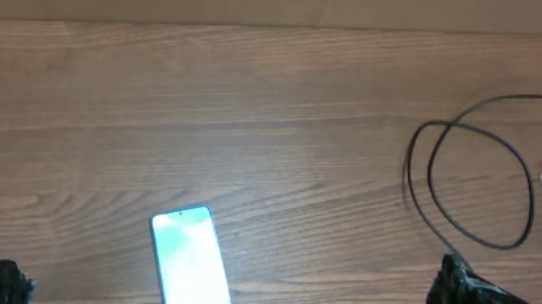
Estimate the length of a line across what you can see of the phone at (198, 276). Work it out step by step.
Real size ≈ 7.6 cm
Edges: (161, 283), (224, 272)
Apparent size = √((224 - 161)² + (283 - 272)²) = 64 px
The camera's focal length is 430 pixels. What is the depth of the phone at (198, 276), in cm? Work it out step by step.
Distance from the camera = focal length × real size / apparent size = 430 × 7.6 / 64 = 51.1 cm
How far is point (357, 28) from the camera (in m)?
0.706
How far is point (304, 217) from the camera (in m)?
0.569
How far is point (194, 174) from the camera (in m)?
0.565
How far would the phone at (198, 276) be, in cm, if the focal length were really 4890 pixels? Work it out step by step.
Distance from the camera = focal length × real size / apparent size = 4890 × 7.6 / 64 = 580.7 cm
